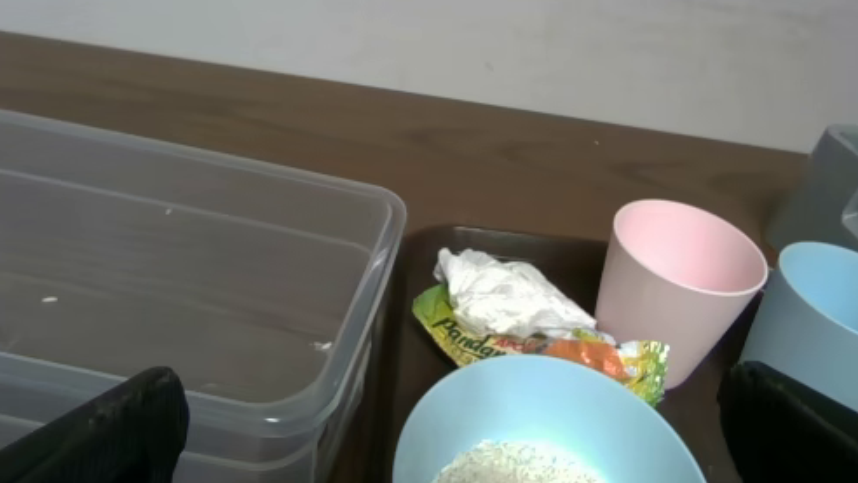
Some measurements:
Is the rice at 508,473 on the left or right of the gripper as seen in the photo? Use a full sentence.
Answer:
With the gripper as reference, the rice at 508,473 sits to the right.
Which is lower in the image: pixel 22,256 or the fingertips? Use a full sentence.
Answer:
The fingertips are lower in the image.
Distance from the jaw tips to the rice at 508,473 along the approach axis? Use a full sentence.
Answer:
In the gripper's forward direction, the gap from the tips to the rice at 508,473 measures 9.3 centimetres.
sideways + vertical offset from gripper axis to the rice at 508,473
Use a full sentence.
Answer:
The sideways and vertical offset from the gripper's axis to the rice at 508,473 is 2.3 centimetres to the right and 14.1 centimetres down.
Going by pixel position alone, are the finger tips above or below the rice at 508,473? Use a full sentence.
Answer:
In the shot, the finger tips are above the rice at 508,473.
